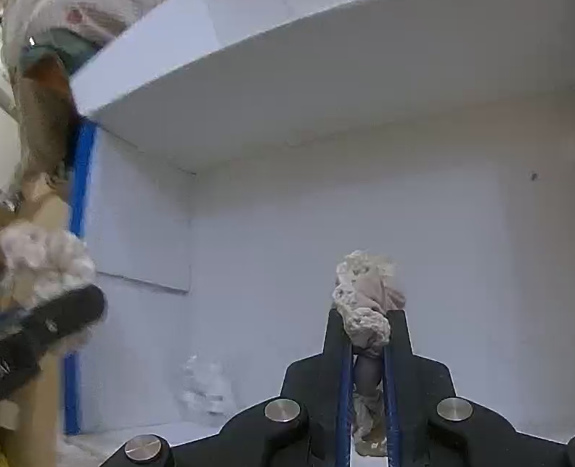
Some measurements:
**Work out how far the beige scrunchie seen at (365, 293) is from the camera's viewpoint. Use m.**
0.111

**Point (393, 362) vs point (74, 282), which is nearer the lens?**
point (393, 362)

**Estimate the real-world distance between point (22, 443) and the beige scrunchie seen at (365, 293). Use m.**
1.693

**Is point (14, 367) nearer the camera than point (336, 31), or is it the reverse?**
point (14, 367)

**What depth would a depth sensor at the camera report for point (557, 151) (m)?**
0.239

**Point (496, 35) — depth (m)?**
0.204

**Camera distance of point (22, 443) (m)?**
1.268

